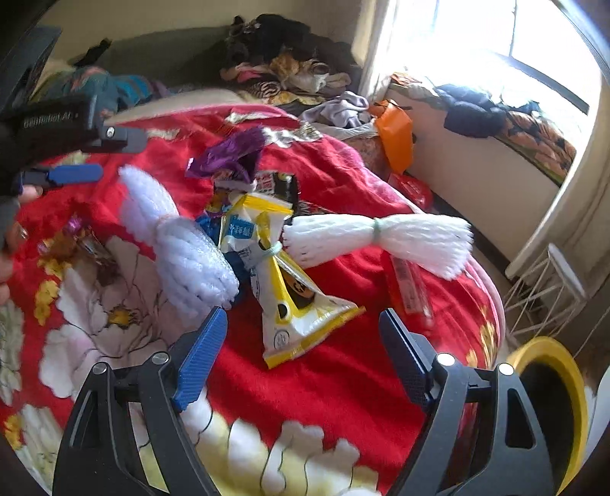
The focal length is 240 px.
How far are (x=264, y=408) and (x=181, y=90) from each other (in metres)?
1.999

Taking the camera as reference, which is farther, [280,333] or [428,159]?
[428,159]

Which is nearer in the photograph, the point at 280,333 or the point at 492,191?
the point at 280,333

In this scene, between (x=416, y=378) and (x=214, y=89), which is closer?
(x=416, y=378)

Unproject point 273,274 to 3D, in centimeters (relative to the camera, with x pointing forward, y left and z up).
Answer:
(13.0, 1.7, -1.4)

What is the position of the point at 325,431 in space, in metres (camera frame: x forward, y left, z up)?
(0.096, -0.011, -0.096)

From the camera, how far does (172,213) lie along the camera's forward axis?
143 millimetres

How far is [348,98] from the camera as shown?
119.6 cm

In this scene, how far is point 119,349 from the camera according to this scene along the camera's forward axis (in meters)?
0.098

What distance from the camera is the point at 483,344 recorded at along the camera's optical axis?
0.495ft

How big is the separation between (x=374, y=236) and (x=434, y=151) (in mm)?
1489

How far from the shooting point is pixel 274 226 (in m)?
0.136

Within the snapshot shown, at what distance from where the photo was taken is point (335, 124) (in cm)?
121.4

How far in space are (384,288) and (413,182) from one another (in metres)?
1.379

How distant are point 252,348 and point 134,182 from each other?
0.479 feet

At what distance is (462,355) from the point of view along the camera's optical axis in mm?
140

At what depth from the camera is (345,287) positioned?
0.561 ft

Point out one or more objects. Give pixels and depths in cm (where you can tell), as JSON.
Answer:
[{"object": "yellow bin", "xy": [552, 401]}, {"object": "bed", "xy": [356, 254]}, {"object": "yellow-white snack packet", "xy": [294, 309], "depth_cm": 12.9}, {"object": "white wire stool", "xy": [548, 282]}, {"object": "red stick packet", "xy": [407, 290], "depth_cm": 15.2}, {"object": "orange bag", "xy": [396, 134], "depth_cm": 117.2}]
